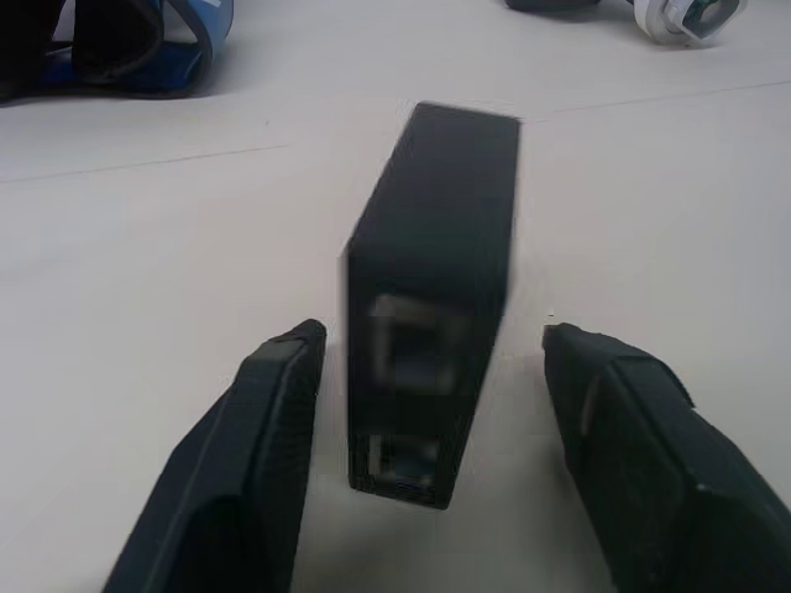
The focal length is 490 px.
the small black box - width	2.1 centimeters
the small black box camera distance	6.3 centimeters
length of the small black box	7.6 centimeters
